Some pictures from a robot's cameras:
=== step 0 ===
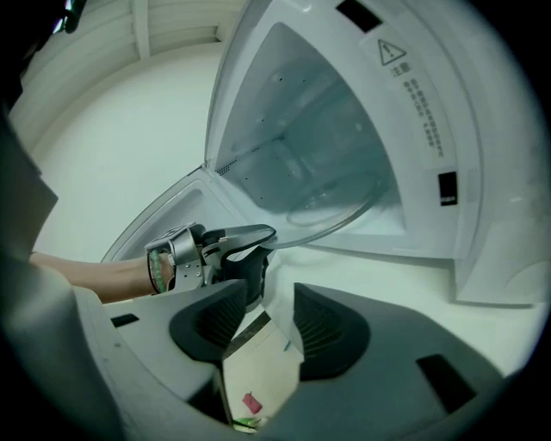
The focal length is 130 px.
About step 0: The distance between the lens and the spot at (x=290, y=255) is 240 mm.
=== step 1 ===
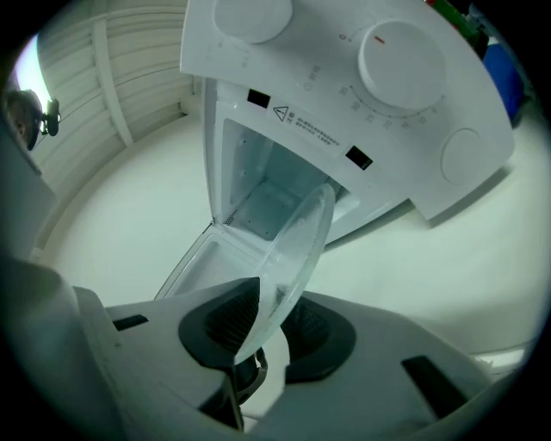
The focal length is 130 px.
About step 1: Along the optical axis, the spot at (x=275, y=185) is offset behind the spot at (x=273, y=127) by 388 mm.
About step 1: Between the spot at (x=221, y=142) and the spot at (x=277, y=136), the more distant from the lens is the spot at (x=221, y=142).
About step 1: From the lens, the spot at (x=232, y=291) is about 82 mm away.
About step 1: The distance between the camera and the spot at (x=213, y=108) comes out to 113 mm.
